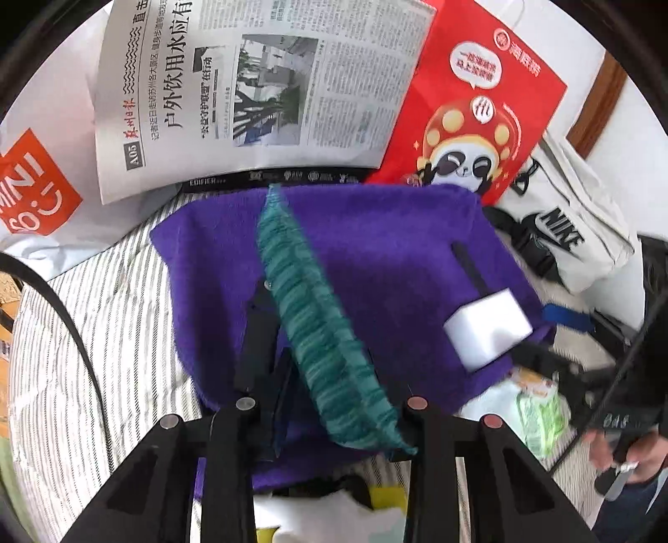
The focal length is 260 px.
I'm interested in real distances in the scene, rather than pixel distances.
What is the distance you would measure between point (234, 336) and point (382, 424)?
0.428 feet

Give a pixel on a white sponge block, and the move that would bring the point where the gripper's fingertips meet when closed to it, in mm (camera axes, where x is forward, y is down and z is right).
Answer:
(486, 329), offset (50, -2, 129)

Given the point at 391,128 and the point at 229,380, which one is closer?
the point at 229,380

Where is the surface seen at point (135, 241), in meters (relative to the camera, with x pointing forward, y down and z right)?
(0.194, -0.048, -0.190)

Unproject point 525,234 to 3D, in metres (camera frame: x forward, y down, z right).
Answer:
(0.307, -0.086, 0.305)

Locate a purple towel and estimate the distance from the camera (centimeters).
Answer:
(375, 250), 24.0 centimeters

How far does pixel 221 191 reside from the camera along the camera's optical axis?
0.816 ft

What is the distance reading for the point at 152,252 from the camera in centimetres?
19.3

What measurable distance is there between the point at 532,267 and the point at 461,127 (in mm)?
249

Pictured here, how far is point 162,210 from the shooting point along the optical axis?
220 millimetres

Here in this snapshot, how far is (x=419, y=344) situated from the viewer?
0.197 metres

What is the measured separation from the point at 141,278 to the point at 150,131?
122 millimetres

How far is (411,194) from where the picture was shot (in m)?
0.262

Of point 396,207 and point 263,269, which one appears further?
point 396,207

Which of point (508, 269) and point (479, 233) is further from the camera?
point (479, 233)

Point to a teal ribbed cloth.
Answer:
[317,334]

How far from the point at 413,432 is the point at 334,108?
9.39 inches

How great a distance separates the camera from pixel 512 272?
0.246 metres

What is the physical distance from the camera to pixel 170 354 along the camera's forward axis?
0.155m

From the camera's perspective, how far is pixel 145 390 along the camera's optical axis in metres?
0.136
